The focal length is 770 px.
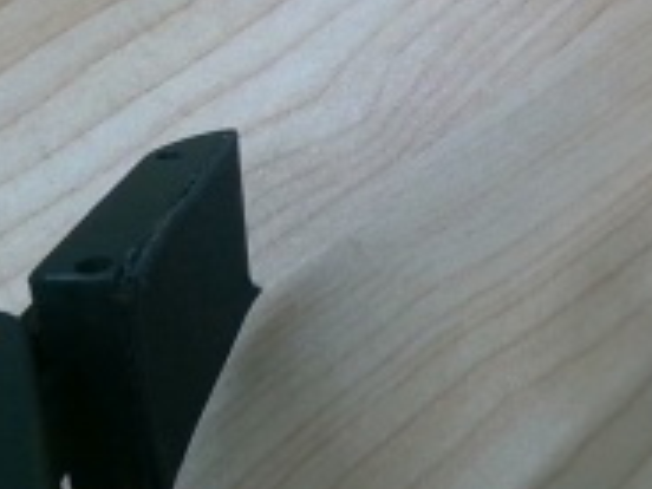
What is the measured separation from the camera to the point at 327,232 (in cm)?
12.0

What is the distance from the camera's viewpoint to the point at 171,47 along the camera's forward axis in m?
0.135

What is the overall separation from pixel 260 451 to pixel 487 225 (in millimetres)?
46

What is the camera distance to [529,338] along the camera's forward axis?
11.1 centimetres

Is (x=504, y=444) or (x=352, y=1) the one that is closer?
(x=504, y=444)

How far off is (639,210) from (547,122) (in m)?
0.021

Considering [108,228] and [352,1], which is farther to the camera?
[352,1]

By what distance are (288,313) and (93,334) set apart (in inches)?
1.81

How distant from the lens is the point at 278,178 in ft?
0.406

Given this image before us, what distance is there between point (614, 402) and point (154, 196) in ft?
0.225

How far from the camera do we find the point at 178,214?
0.267 feet

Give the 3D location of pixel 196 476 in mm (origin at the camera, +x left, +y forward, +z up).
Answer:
(17, 109, -31)

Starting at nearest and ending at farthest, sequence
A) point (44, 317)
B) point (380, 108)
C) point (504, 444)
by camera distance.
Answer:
point (44, 317) → point (504, 444) → point (380, 108)

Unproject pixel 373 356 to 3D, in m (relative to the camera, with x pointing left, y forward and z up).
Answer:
(-0.007, 0.112, -0.016)

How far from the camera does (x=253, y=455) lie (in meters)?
0.109

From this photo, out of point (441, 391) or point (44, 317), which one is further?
point (441, 391)

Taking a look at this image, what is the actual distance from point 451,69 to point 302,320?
0.050m

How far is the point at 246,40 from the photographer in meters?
0.134

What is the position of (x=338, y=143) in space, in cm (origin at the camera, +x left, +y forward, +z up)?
(-0.2, 12.5, 1.7)

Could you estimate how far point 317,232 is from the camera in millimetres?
120

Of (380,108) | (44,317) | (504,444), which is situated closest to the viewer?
(44,317)

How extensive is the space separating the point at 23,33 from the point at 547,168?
9.3 centimetres

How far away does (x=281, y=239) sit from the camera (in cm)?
12.0
